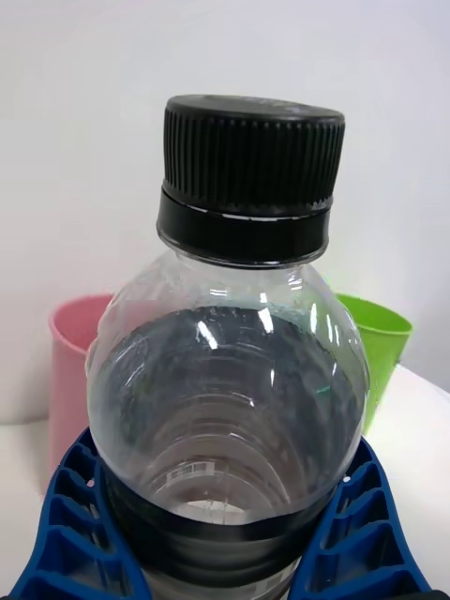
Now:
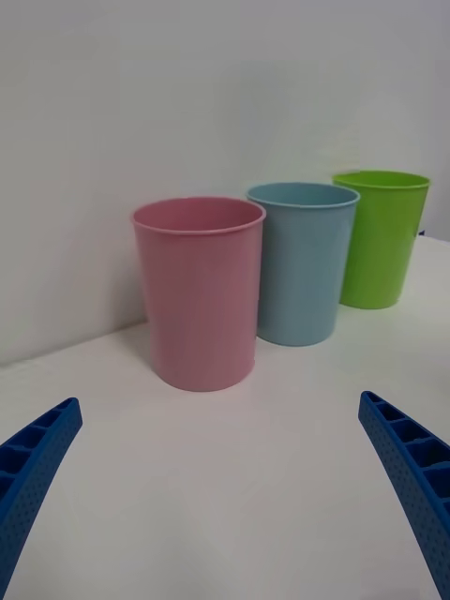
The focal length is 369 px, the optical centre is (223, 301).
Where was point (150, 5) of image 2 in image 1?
[143, 91]
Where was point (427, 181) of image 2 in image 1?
[410, 327]
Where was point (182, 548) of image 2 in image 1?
out of view
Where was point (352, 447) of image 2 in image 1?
out of view
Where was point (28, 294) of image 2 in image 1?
out of view
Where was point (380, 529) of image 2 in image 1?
out of view
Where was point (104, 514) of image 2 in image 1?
out of view
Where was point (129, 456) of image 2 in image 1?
out of view
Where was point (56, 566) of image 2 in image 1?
out of view
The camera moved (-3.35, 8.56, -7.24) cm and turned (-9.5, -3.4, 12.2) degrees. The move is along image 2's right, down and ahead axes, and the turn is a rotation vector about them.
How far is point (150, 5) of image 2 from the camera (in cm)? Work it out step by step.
In image 1: (143, 91)
Lens distortion: too large to triangulate
Depth by eye ≈ 46.1 cm
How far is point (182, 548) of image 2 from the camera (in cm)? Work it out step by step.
In image 1: out of view, so can't triangulate
Depth by eye ≈ 31.5 cm
